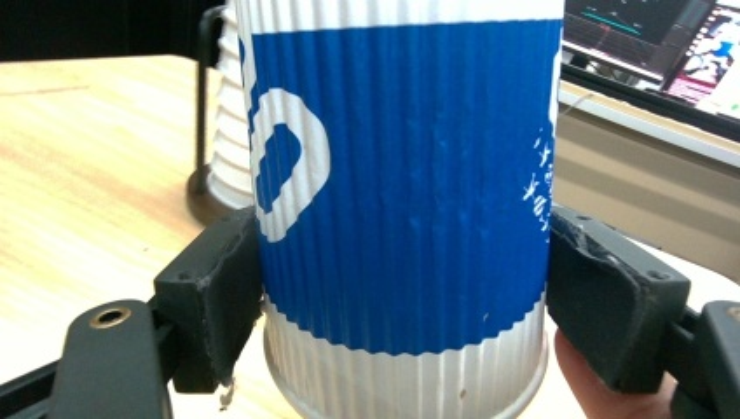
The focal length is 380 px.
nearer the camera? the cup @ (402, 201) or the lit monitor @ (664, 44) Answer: The cup
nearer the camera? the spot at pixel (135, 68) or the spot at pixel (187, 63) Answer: The spot at pixel (135, 68)
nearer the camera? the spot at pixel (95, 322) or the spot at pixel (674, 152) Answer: The spot at pixel (95, 322)
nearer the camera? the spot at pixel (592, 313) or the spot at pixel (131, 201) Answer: The spot at pixel (592, 313)
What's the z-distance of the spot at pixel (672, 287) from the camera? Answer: Roughly 6.3 cm
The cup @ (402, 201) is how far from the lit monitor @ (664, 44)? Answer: Roughly 193.0 cm
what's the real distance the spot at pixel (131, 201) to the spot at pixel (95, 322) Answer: Roughly 22.5 cm
